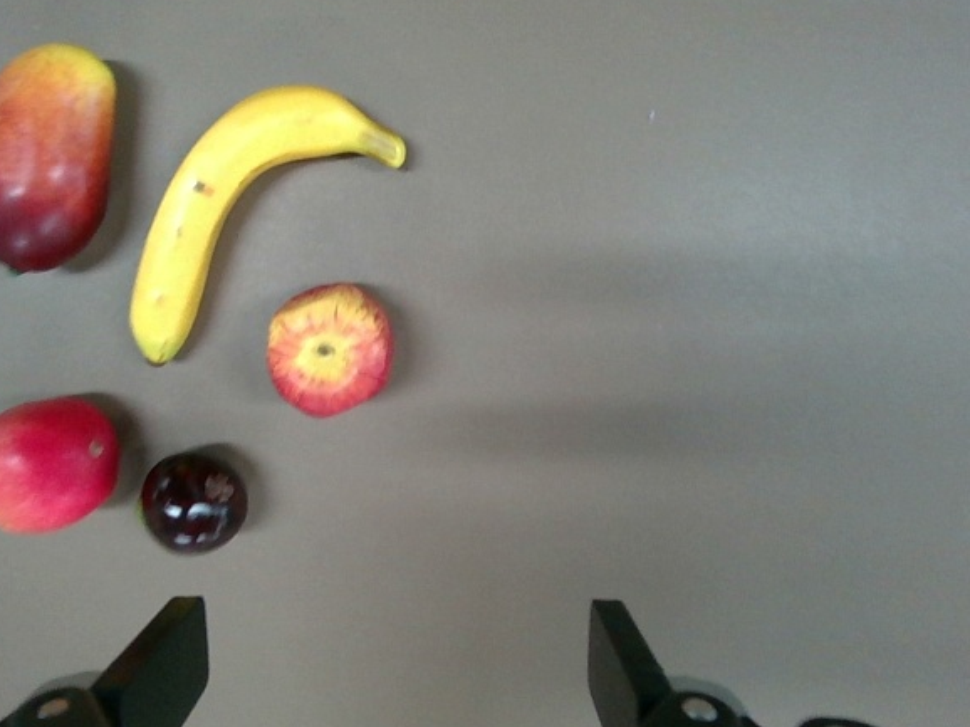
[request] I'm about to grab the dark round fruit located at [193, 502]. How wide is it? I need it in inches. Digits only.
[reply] 2.2
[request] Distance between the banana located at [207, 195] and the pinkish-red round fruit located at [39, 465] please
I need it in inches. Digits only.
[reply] 6.7
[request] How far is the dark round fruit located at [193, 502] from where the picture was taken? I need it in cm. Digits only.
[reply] 36.7
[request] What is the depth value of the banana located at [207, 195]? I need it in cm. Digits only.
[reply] 34.5
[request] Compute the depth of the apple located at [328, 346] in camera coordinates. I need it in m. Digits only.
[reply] 0.337
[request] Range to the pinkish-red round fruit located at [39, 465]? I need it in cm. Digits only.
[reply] 34.5
